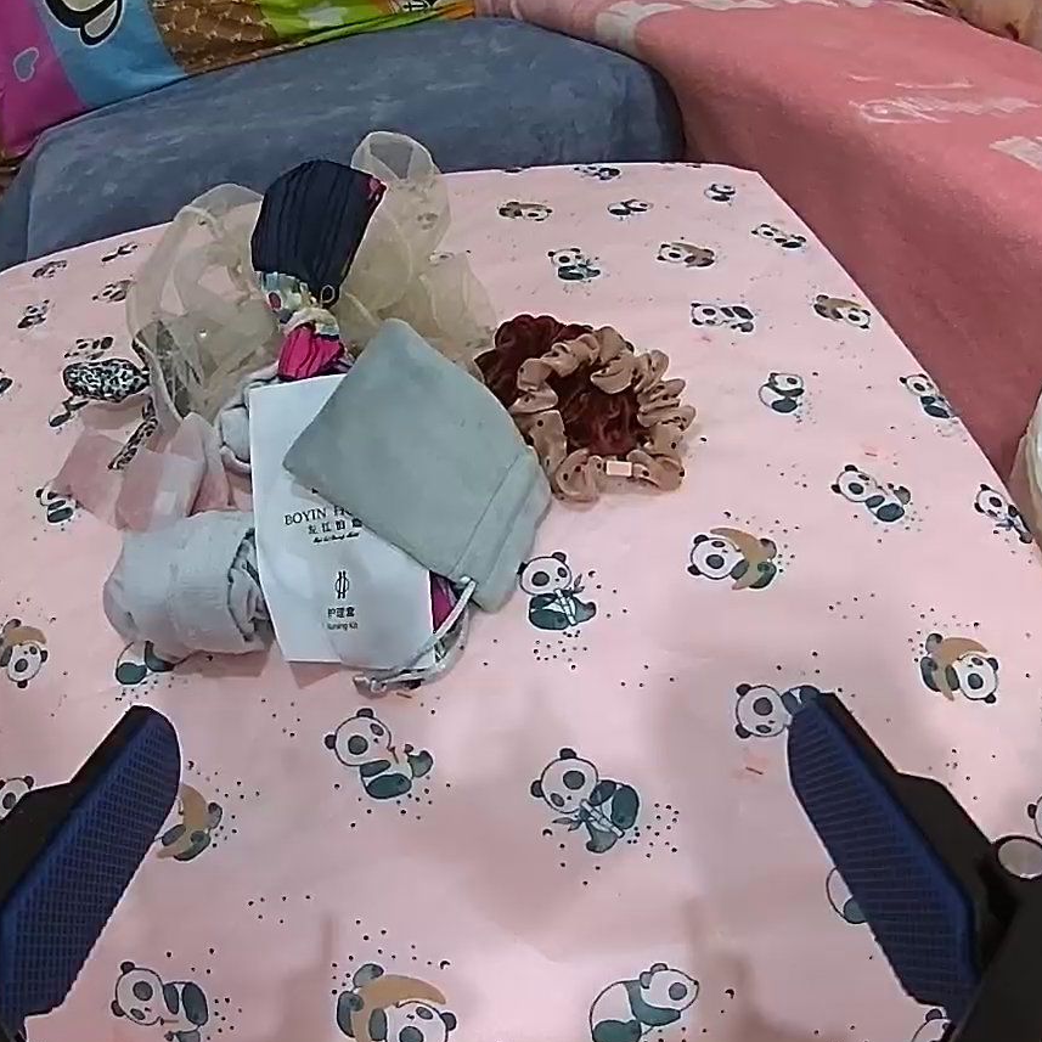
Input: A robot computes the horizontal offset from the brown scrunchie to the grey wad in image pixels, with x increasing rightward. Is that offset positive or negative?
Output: negative
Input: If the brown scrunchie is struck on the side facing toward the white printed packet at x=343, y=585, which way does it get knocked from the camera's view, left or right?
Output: right
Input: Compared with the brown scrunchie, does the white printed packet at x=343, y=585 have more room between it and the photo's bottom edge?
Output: no
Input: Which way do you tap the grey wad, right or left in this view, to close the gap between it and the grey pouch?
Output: right
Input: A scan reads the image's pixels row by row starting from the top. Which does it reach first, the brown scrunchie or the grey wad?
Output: the brown scrunchie
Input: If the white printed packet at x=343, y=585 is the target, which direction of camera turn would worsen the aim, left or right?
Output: right
